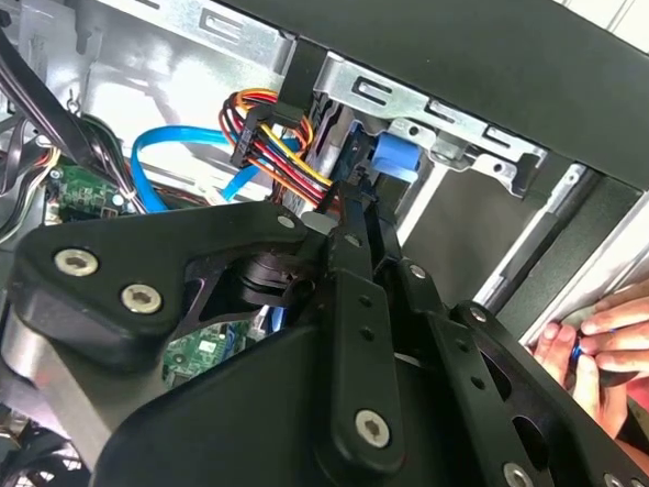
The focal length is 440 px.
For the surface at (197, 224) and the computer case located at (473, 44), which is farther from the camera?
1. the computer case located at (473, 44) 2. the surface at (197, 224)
1
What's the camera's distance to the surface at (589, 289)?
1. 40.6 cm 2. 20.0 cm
1
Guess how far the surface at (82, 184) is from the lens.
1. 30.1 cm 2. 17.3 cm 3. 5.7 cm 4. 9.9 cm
1
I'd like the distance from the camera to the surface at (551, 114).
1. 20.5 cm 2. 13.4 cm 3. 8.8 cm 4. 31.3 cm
2
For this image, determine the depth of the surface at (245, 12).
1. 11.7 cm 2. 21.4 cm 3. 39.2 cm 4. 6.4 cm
1
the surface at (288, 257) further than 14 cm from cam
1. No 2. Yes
1
